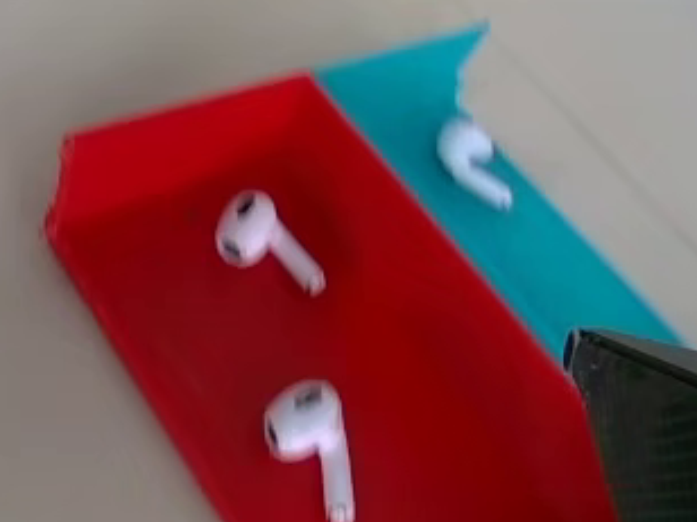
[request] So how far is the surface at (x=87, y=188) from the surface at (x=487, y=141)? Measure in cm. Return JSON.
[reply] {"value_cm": 13.3}
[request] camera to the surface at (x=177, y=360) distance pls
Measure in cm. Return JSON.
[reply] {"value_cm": 21.6}
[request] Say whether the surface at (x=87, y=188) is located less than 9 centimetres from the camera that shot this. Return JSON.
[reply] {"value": false}
